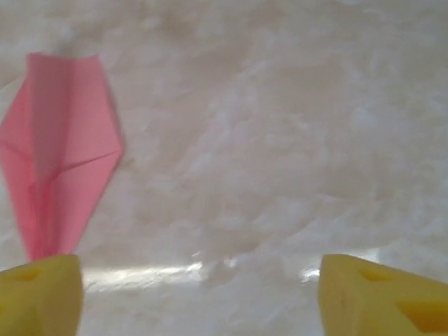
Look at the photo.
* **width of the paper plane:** 0.10 meters
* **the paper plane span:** 0.15 meters
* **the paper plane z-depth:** 0.35 meters
